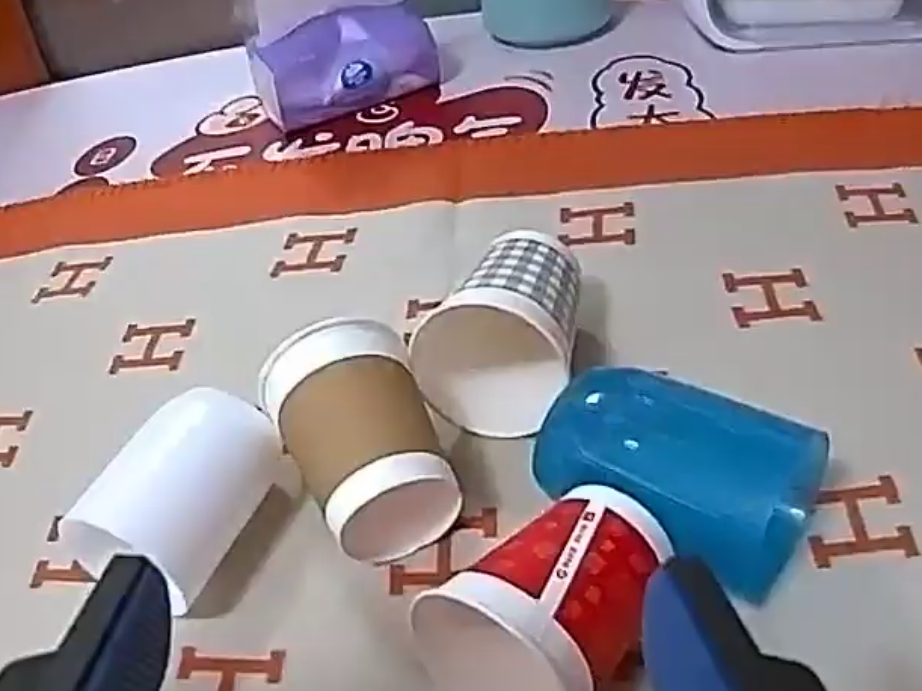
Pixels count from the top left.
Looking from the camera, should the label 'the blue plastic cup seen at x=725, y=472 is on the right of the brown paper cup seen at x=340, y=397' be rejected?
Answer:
no
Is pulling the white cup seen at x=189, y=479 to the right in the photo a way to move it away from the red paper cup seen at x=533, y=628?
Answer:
no
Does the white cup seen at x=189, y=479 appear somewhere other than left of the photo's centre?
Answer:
no
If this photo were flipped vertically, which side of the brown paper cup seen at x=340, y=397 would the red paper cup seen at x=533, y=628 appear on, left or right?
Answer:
right
